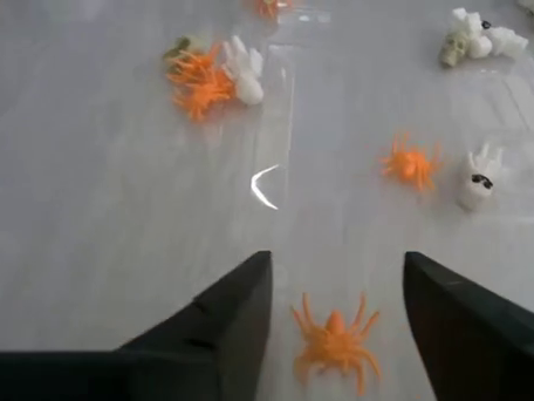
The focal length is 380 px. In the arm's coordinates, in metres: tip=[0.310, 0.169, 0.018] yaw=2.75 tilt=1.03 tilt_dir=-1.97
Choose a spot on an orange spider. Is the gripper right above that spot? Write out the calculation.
Orange spider: at (408, 163)
Going straight down, the gripper lands at: (338, 312)
Error right in the picture ≈ 0.034 m
Error up in the picture ≈ 0.070 m
Picture right, in the arm's axes = (cos(yaw), sin(yaw)) = (cos(2.75), sin(2.75)) = (-0.924, 0.382)
Picture up, in the arm's axes = (-sin(yaw), cos(yaw)) = (-0.382, -0.924)
Move = error right × picture right + error up × picture up = 0.034 × (-0.924, 0.382) + 0.070 × (-0.382, -0.924) = (-0.058, -0.052) m
Target = tip + move = (0.310, 0.169) + (-0.058, -0.052) = (0.252, 0.117) m
Distance to move = √((-0.058)² + (-0.052)²) = 0.078 m
Lined up (within 0.02 m)? 0.078 ≥ 0.02, so no
